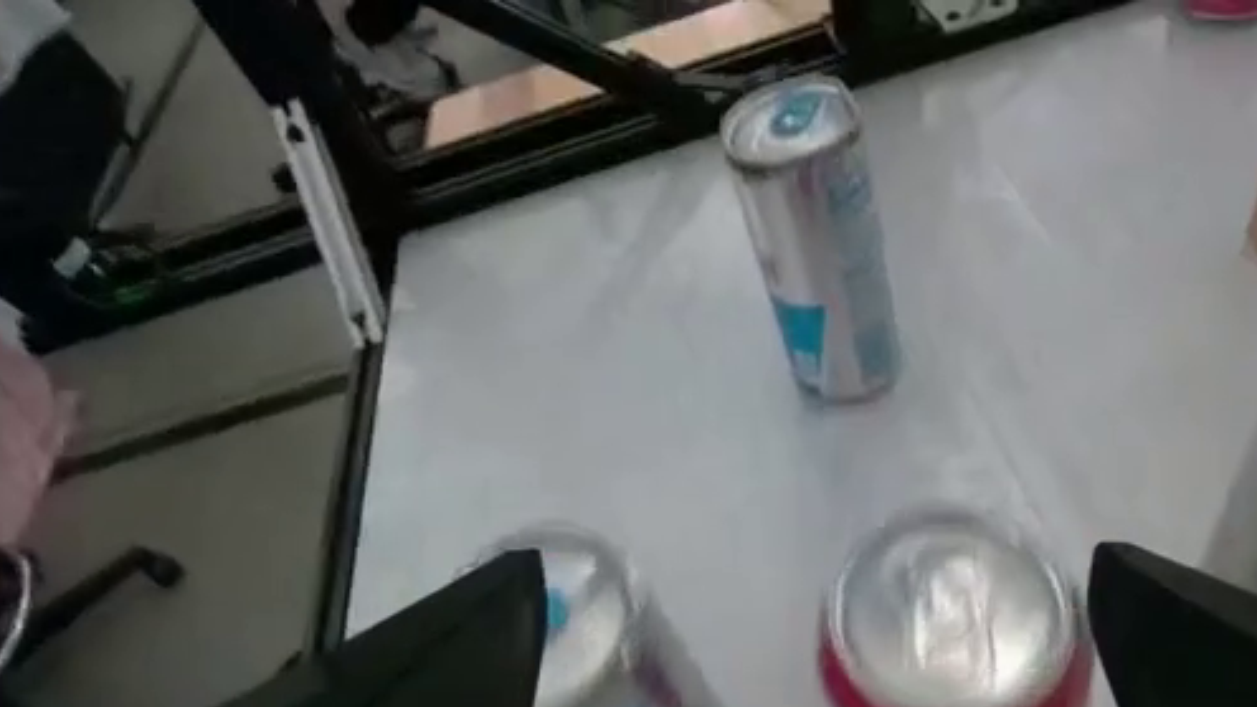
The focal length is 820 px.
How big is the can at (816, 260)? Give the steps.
Real size: about 13.9 cm
Edge pixels: (782, 84), (844, 397)
Apparent size = sqrt((844 - 782)^2 + (397 - 84)^2) = 319 px
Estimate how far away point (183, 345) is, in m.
2.063
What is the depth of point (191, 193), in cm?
234.7
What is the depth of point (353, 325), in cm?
51.0
